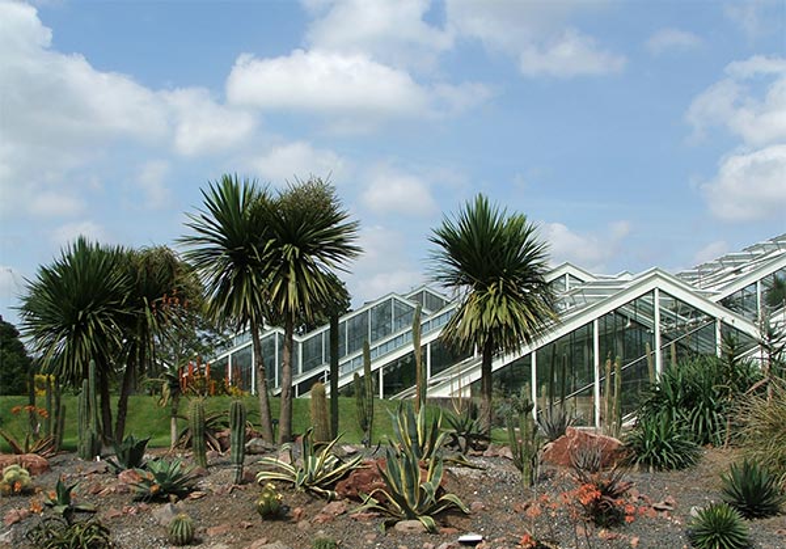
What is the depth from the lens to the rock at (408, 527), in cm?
916.4
